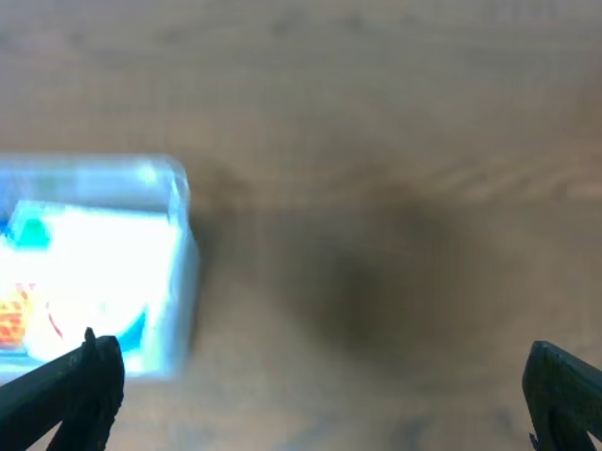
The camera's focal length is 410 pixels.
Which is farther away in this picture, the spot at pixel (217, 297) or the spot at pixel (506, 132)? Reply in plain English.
The spot at pixel (506, 132) lies farther out.
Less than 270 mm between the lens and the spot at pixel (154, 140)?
no
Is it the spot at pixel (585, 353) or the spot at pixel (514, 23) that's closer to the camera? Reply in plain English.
Should be the spot at pixel (585, 353).
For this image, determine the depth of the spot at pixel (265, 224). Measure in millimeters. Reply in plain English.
Roughly 367 mm.
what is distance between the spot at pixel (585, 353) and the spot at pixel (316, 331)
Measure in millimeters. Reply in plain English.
Roughly 215 mm in a straight line.
